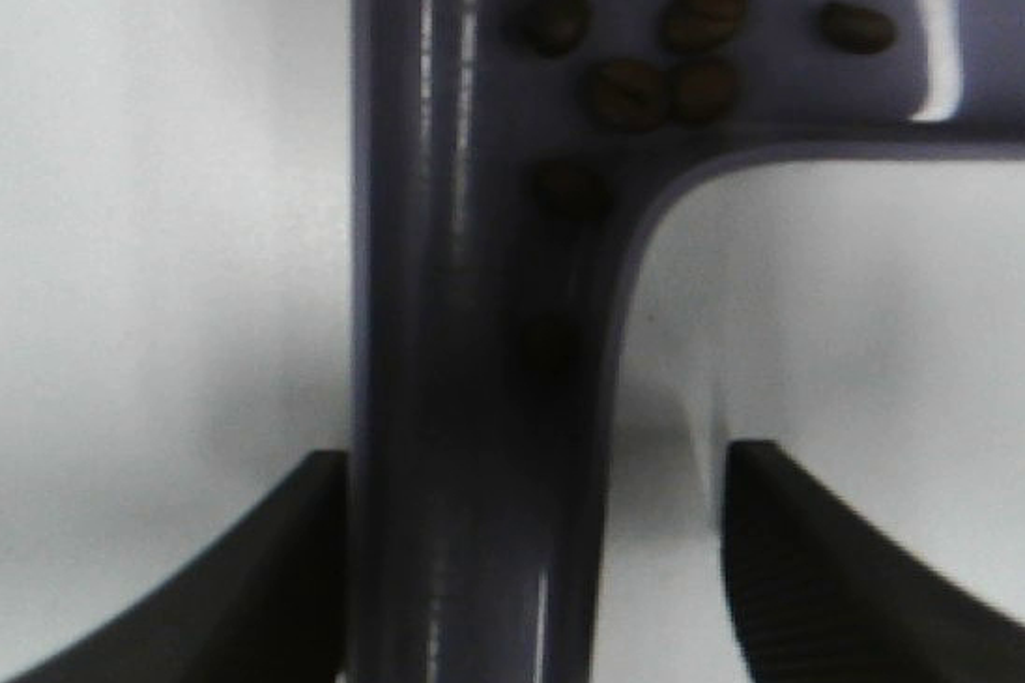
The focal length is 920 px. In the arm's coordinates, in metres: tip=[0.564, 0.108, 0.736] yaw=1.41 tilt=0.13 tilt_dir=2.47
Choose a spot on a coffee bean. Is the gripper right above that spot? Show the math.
Coffee bean: at (707, 12)
Going straight down, the gripper lands at: (529, 480)
Offset right in the picture ≈ 0.022 m
Offset up in the picture ≈ 0.063 m
Picture right, in the arm's axes = (cos(yaw), sin(yaw)) = (cos(1.41), sin(1.41)) = (0.160, 0.987)
Picture up, in the arm's axes = (-sin(yaw), cos(yaw)) = (-0.987, 0.160)
Move = offset right × picture right + offset up × picture up = 0.022 × (0.160, 0.987) + 0.063 × (-0.987, 0.160) = (-0.059, 0.032) m
Goal = tip + move = (0.564, 0.108) + (-0.059, 0.032) = (0.505, 0.140) m
Length of the move = √((-0.059)² + 0.032²) = 0.067 m
Lined up (within 0.02 m)? 0.067 ≥ 0.02, so no
